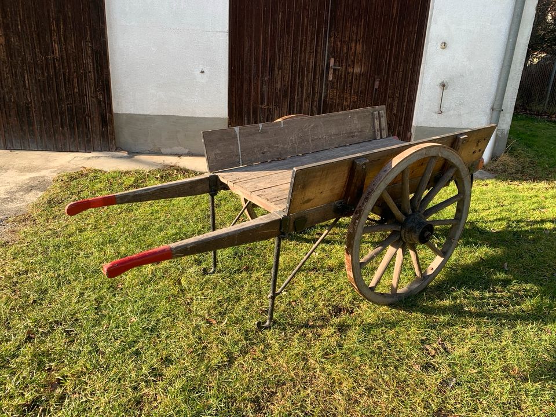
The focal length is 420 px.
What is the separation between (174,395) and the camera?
2.16 meters

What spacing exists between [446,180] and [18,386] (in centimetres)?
285

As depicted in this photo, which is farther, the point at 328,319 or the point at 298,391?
the point at 328,319

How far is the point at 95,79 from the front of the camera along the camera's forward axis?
606 cm

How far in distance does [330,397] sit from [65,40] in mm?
5981

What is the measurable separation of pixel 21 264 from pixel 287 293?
2.07m

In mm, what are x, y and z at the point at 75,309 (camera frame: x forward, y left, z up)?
(2766, 1342, -668)

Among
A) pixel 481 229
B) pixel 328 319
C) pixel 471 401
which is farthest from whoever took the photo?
pixel 481 229

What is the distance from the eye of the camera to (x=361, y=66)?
20.8ft

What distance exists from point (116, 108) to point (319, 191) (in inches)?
192

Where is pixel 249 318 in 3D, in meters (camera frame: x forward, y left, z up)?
(2.75, 0.19, -0.73)

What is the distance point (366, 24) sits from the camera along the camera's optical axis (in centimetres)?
614

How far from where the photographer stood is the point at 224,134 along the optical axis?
283 cm

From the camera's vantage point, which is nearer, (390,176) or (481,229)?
(390,176)

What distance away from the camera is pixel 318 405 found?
2.15 metres

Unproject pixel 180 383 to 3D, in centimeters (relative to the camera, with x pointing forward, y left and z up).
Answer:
(223, 52, -93)

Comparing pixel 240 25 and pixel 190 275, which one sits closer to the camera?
pixel 190 275

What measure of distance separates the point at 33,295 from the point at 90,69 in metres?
4.19

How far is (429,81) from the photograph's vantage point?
607 centimetres

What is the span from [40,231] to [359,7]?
511 centimetres

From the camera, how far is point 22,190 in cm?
473

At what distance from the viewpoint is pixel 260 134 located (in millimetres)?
3012

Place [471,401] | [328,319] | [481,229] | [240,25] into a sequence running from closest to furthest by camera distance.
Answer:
[471,401] → [328,319] → [481,229] → [240,25]
